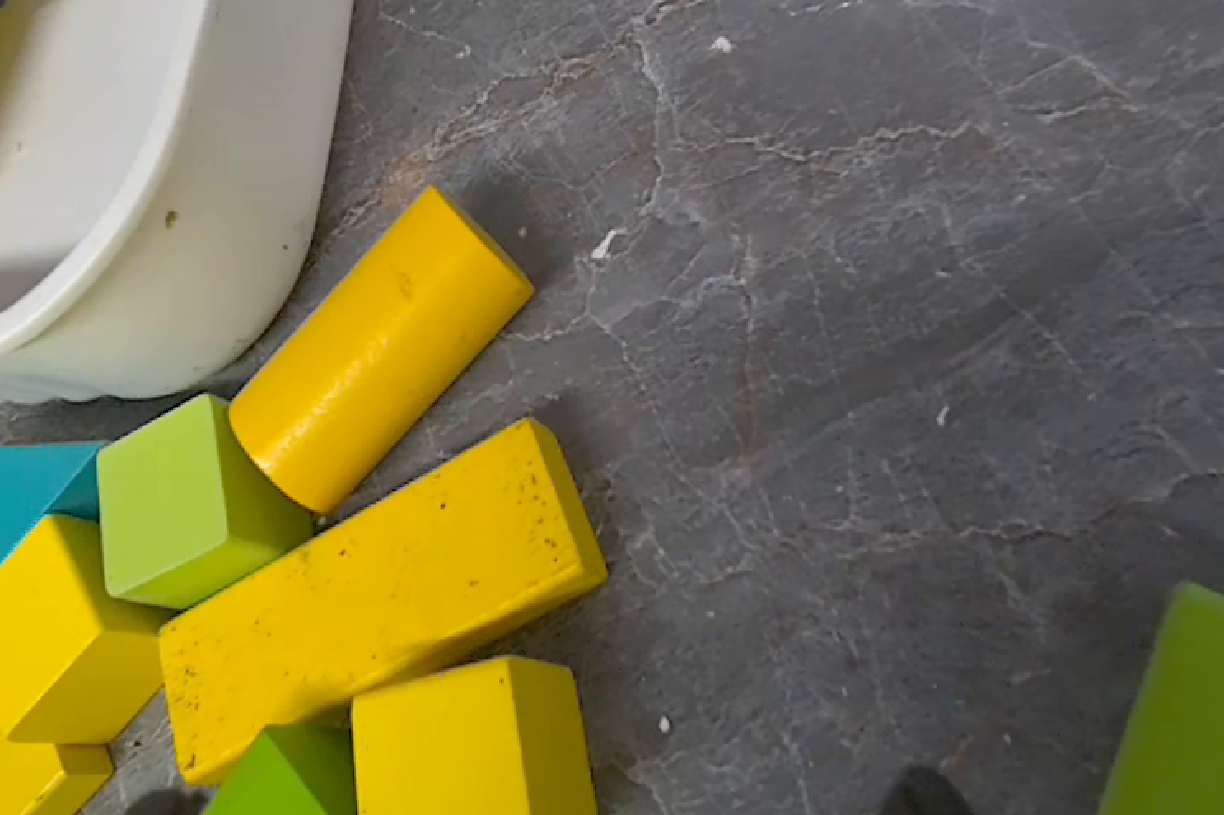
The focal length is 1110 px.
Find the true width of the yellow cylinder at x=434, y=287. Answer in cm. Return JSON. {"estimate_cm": 2.9}
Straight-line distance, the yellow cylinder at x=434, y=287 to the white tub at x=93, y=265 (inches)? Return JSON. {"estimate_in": 2.6}
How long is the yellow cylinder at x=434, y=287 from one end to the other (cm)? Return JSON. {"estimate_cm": 6.1}
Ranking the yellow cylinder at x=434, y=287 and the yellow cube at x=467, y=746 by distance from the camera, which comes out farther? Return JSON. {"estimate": "yellow cylinder"}
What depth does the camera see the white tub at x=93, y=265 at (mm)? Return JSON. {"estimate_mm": 212}
